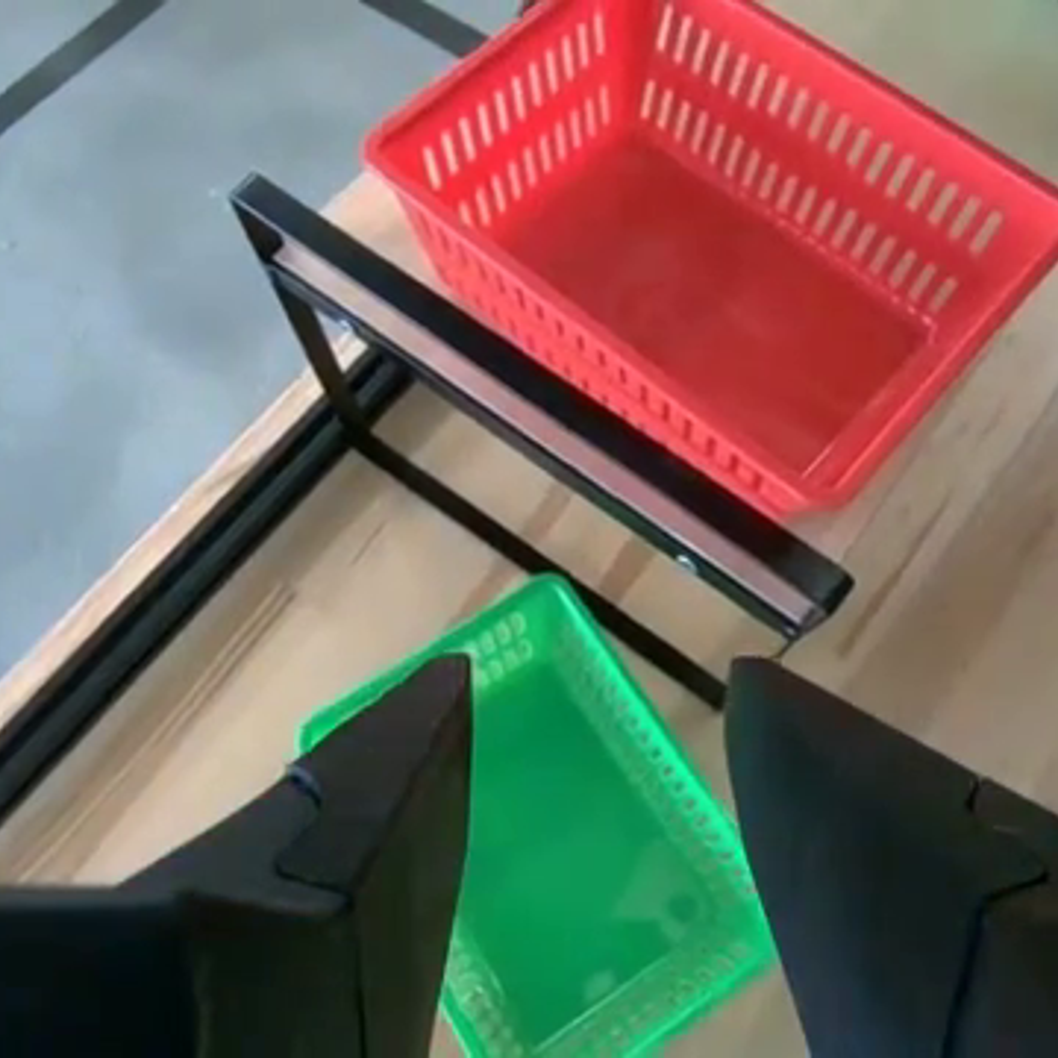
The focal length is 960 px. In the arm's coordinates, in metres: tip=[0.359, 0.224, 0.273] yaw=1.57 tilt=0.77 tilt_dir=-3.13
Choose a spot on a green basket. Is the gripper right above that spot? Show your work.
Green basket: pixel (568, 839)
Spot straight below the gripper: (574, 889)
Offset right in the picture ≈ -0.002 m
Offset up in the picture ≈ 0.019 m
Picture right, in the arm's axes = (cos(yaw), sin(yaw)) = (cos(1.57), sin(1.57)) = (0.001, 1.000)
Picture up, in the arm's axes = (-sin(yaw), cos(yaw)) = (-1.000, 0.001)
Move = offset right · picture right + offset up · picture up = -0.002 · (0.001, 1.000) + 0.019 · (-1.000, 0.001) = (-0.019, -0.002) m
New position = tip + move = (0.359, 0.224) + (-0.019, -0.002) = (0.340, 0.222) m
Length of the move = √((-0.019)² + (-0.002)²) = 0.019 m
Lined up (within 0.02 m)? 0.019 < 0.02, so yes
